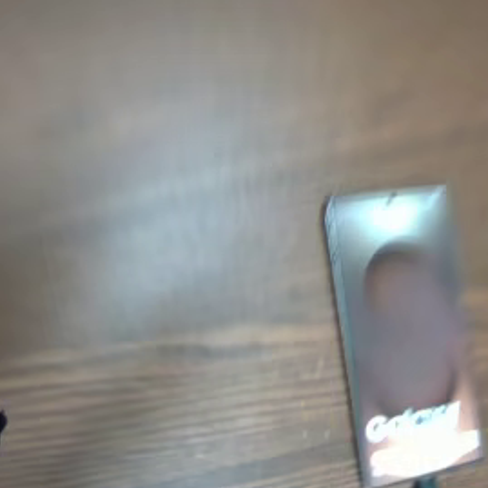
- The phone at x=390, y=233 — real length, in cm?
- In the real world, the longest dimension of the phone at x=390, y=233 is about 16.2 centimetres.
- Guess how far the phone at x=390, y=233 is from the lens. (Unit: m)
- From where the picture was taken, the phone at x=390, y=233 is about 0.345 metres away.
